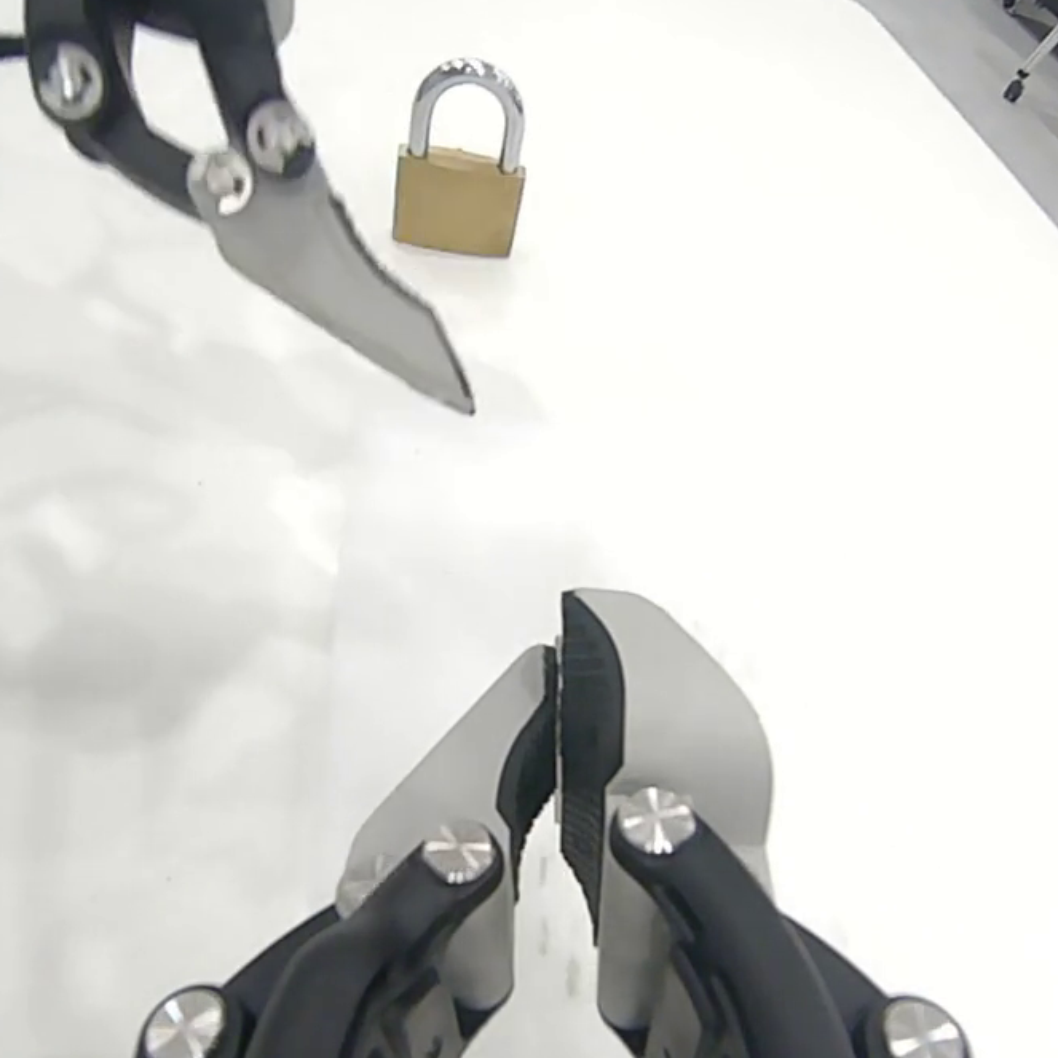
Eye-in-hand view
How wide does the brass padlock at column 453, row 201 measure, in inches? Approximately 1.6 inches.
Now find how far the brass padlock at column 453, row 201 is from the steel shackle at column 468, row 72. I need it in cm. Approximately 4.0 centimeters.
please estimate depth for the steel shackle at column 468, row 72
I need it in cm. Approximately 23.6 centimeters.
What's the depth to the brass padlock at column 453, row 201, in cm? Approximately 26.7 centimeters.
